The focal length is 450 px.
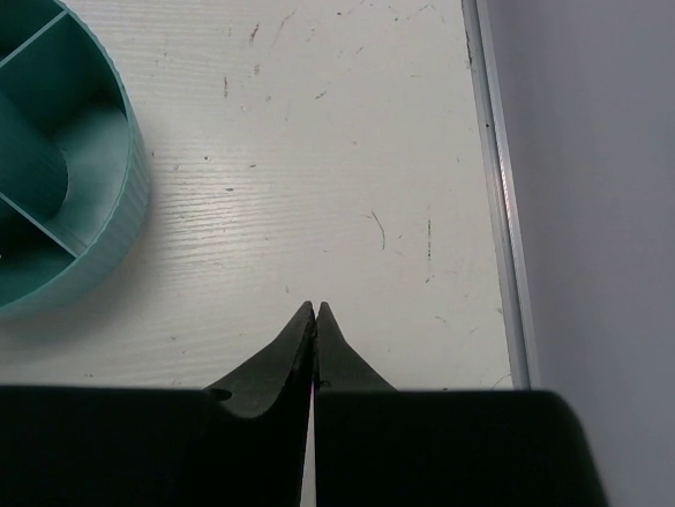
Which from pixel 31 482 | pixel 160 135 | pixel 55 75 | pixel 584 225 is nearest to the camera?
pixel 31 482

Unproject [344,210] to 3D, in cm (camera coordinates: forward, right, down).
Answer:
(31.1, 0.5, -2.9)

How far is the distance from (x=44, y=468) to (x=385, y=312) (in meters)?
0.287

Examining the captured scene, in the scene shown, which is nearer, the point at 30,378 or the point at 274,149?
the point at 30,378

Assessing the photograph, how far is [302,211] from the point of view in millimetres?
302

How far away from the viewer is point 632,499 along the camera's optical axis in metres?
0.312

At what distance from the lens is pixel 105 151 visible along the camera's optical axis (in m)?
0.248

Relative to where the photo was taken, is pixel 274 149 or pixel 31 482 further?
pixel 274 149

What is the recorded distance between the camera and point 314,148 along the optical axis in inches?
12.20

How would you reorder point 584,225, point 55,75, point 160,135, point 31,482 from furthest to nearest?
point 584,225, point 160,135, point 55,75, point 31,482

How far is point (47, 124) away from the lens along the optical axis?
0.228 m

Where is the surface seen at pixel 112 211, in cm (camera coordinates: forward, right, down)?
(18.2, -9.1, -1.7)

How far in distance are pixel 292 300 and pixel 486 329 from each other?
14.5cm

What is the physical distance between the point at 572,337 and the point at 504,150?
0.510 feet

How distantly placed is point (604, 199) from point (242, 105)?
253 mm

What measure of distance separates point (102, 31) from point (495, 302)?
0.321 metres

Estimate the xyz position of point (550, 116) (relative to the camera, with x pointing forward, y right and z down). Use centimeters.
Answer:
(34.5, 16.3, -10.5)

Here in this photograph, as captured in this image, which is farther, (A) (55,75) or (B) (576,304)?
(B) (576,304)

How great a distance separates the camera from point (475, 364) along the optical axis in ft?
1.066

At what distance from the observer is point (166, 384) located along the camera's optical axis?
268 millimetres

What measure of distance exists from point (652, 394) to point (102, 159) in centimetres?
36.8

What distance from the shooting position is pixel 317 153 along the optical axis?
310mm

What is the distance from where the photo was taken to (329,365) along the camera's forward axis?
9.3 cm
